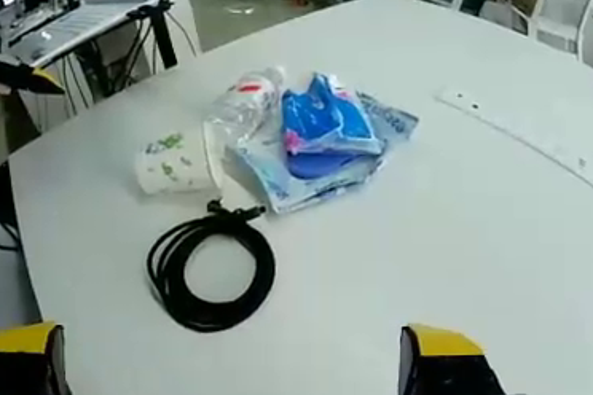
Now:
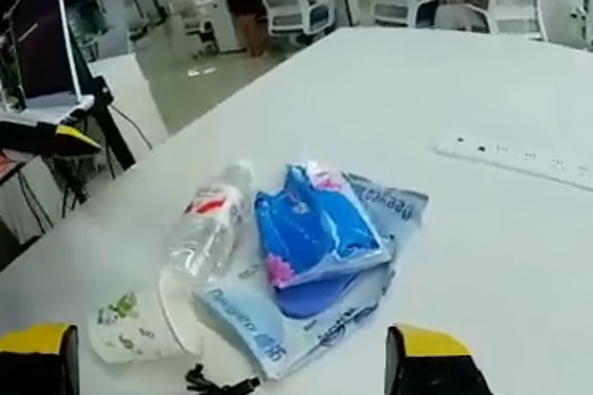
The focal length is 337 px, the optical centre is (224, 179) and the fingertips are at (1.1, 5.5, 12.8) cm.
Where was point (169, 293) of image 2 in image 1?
[210, 135]
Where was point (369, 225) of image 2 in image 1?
[368, 127]
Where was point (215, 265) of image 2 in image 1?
[245, 133]
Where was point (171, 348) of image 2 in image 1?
[202, 177]
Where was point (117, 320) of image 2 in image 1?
[163, 150]
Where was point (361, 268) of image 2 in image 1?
[356, 152]
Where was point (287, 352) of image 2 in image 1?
[290, 196]
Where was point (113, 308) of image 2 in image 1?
[162, 142]
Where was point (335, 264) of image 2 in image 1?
[337, 141]
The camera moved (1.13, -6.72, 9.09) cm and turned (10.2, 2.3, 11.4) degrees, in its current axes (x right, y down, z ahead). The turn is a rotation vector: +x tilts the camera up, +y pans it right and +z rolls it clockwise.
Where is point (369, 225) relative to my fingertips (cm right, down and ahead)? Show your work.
Match in image 1: (368, 127)
Lens distortion: too large to triangulate
Depth ≈ 27.7 cm
Right of the camera ≈ 12.8 cm
Down from the camera ≈ 4.1 cm
Offset = (right, down, depth) - fingertips = (12.8, 4.1, 27.7) - (1.1, 5.5, 12.8) = (11.7, -1.4, 14.9) cm
If I closed now, would that point be between the fingertips? no
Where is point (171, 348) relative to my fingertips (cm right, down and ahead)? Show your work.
Match in image 1: (202, 177)
Lens distortion: too large to triangulate
Depth ≈ 23.0 cm
Right of the camera ≈ -4.0 cm
Down from the camera ≈ 12.8 cm
Offset = (right, down, depth) - fingertips = (-4.0, 12.8, 23.0) - (1.1, 5.5, 12.8) = (-5.1, 7.3, 10.2) cm
If I closed now, would that point be between the fingertips? no
